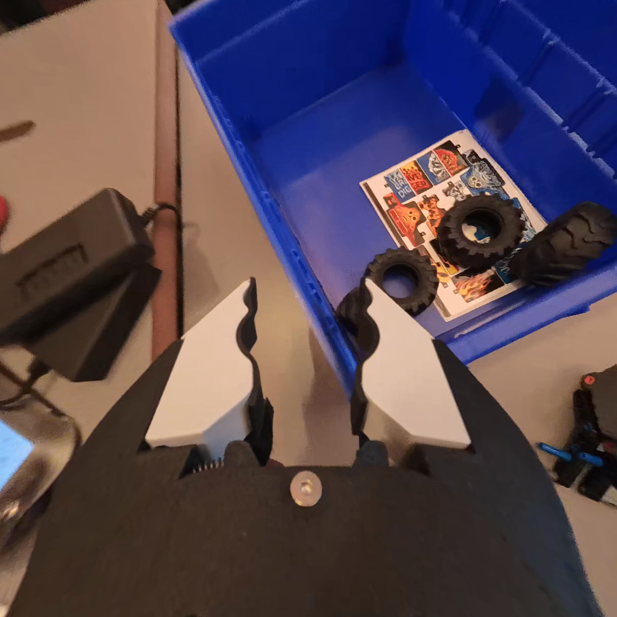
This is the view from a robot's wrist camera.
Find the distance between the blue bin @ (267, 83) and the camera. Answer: 23.2 centimeters
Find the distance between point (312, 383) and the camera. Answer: 21.5 centimeters
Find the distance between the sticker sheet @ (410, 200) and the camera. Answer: 22.9 centimeters
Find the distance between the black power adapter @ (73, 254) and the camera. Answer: 18.1 centimeters
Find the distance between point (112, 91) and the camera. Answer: 28.1 centimeters
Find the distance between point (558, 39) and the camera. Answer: 15.4 centimeters
